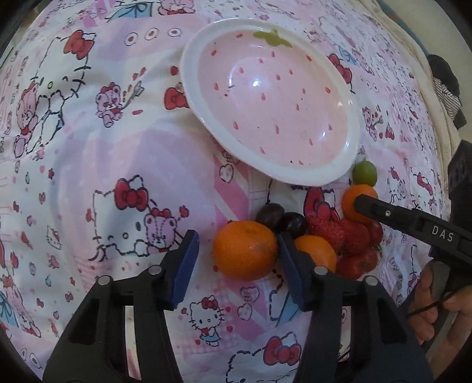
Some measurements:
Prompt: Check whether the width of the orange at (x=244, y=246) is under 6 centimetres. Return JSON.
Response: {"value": true}

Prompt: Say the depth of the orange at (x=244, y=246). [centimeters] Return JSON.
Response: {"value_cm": 9.7}

